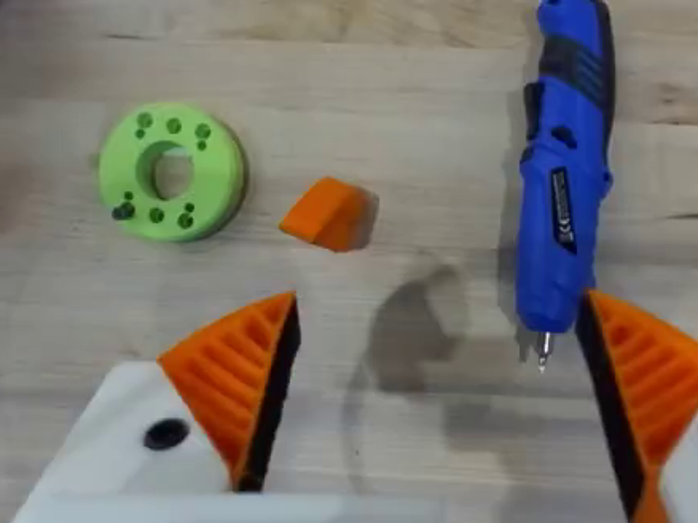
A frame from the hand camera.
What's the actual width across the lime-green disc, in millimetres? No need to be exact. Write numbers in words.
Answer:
ninety-one millimetres
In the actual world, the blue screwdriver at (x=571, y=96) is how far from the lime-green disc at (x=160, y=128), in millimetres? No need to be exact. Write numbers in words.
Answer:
two hundred fifty-five millimetres
